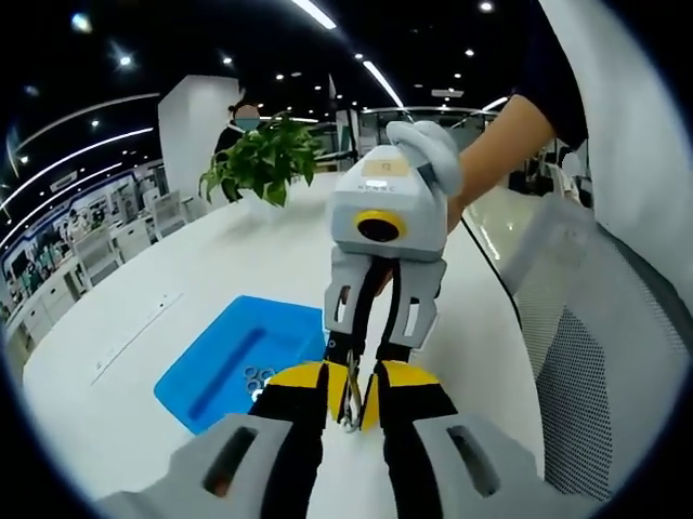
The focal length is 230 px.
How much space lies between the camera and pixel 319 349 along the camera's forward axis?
0.220 m

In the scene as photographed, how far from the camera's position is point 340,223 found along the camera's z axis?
0.413 feet

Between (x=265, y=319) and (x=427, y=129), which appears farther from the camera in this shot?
(x=265, y=319)

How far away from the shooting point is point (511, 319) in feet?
0.779

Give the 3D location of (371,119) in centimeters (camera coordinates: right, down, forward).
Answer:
(52.9, -361.7, 505.2)

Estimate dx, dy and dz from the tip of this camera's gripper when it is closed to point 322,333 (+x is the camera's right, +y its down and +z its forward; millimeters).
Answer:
(-33, 15, 106)

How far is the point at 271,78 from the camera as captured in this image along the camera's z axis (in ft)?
9.753

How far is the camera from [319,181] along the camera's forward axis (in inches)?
54.89

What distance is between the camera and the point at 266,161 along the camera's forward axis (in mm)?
512

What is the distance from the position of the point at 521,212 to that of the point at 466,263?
378.1cm

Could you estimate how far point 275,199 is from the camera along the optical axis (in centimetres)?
60.2

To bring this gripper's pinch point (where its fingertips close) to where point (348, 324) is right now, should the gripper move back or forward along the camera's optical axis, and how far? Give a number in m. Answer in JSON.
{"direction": "forward", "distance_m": 0.037}

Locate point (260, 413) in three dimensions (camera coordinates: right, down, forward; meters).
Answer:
(-0.033, 0.055, 0.064)

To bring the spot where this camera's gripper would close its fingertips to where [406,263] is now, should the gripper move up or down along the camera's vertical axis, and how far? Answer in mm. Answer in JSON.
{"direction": "up", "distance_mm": 57}

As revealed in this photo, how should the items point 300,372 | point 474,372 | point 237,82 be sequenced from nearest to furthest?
point 300,372 → point 474,372 → point 237,82

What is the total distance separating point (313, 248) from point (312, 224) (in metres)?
0.163

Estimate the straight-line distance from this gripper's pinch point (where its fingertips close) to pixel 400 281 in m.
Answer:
0.065

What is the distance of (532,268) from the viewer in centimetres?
27.1

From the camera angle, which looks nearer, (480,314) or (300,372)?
(300,372)

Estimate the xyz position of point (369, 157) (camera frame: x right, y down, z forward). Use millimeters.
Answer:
(10, -58, 118)

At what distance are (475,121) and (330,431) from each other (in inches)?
249.05

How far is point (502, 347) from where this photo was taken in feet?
0.670

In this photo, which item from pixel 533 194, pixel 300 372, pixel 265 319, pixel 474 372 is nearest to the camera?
pixel 300 372

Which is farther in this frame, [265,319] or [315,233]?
[315,233]

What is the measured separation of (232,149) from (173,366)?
66.4 cm

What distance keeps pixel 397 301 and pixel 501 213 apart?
3707mm

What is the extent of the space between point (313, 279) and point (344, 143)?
182.6 cm
